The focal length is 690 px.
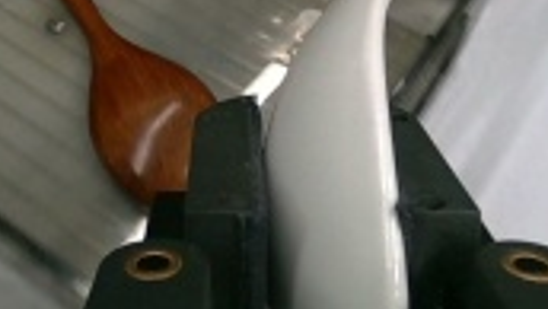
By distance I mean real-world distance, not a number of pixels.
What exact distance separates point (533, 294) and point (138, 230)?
163 millimetres

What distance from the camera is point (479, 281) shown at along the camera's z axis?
0.072m

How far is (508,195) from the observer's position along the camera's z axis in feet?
0.755

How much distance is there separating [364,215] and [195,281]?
22 millimetres

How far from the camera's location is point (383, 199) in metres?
0.081

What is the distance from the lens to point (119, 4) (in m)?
0.256

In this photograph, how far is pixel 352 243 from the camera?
0.081 m

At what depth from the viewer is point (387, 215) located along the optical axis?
0.265 feet

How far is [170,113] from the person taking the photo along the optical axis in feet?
0.735

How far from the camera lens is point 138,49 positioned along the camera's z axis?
0.781 ft

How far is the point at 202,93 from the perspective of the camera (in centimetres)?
23.0

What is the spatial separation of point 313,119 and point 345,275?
0.066ft

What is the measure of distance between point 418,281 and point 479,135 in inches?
6.65

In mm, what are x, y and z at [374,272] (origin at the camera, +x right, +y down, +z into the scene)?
(11, 13, 79)

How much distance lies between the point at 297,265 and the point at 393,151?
0.068ft

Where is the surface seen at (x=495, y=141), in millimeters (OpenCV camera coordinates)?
(75, -5, 238)

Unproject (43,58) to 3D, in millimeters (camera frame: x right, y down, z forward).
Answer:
(-84, -35, 244)
